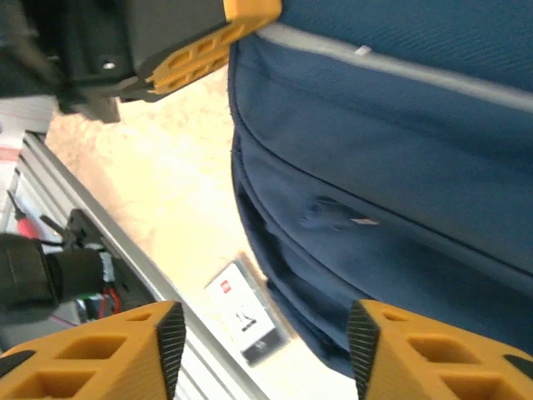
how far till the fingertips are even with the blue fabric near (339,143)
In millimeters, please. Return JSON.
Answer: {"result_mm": 63}
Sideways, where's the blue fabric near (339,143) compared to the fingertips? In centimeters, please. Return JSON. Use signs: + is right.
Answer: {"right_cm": 3.0}
